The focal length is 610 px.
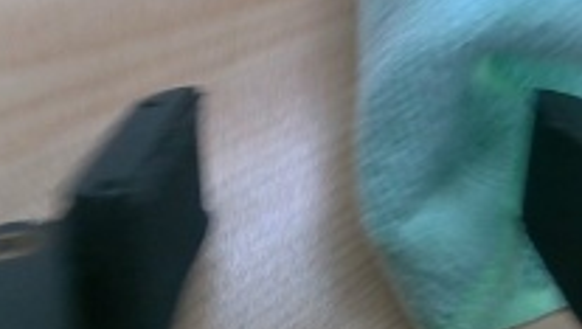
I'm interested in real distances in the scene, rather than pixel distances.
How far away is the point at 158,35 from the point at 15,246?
0.241 feet

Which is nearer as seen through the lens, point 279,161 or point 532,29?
point 532,29

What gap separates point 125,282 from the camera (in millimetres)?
75

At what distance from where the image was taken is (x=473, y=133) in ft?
0.36

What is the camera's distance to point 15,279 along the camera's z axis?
67mm

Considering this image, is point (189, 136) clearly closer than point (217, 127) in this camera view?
Yes

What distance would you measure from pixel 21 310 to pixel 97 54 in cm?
8.0

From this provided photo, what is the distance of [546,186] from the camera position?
0.300 feet

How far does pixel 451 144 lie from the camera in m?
0.10

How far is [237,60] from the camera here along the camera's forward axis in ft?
0.44

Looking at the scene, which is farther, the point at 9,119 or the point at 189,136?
the point at 9,119

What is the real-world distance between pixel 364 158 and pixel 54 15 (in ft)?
0.26

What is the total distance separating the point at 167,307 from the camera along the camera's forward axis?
8.3 centimetres

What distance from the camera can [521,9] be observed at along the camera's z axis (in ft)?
0.31

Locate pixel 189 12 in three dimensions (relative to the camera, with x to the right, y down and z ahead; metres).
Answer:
(-0.023, -0.035, 0.139)

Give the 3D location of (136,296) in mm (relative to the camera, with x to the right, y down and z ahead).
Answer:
(-19, 16, 75)
